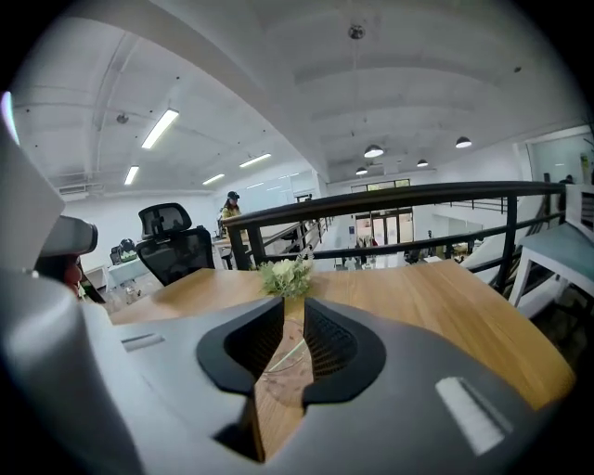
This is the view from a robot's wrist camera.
The spot at (240, 249) closer than 100 centimeters to the lens? Reply YES or NO.
=> YES.
What's the depth of the spot at (362, 135) in this frame?
=> 449 centimeters.
Do you think the spot at (200, 286) or the black railing located at (418, 200) is closer to the camera?
=> The black railing located at (418, 200).
Quick one: the spot at (263, 177) or the spot at (184, 155), which is farther out from the camera?
=> The spot at (263, 177).
How far is it from the spot at (197, 123) over to the black railing located at (418, 200)?
=> 465 centimeters.
If I'm looking through this camera, how far away is the spot at (197, 123)?
=> 262 centimeters.
Distance between the spot at (362, 135) and the spot at (329, 110) please
=> 214 centimeters.
